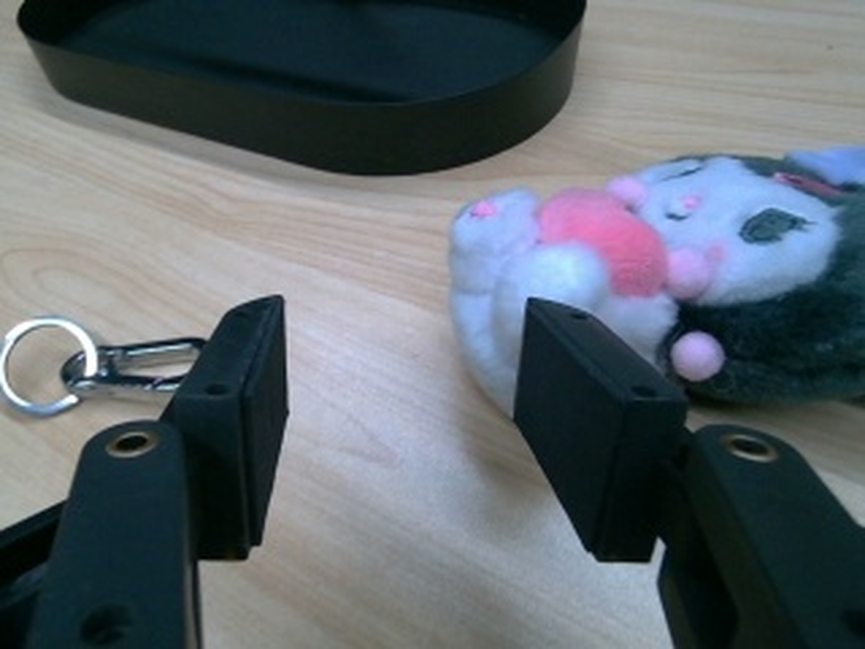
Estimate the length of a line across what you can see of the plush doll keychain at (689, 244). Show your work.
True span ≈ 6.1 cm
Edges: (684, 156), (698, 394)
Span in pixels = √((698 − 684)² + (394 − 156)²) = 238 px
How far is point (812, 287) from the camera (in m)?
0.122
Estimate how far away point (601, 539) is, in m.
0.077
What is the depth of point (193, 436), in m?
0.074
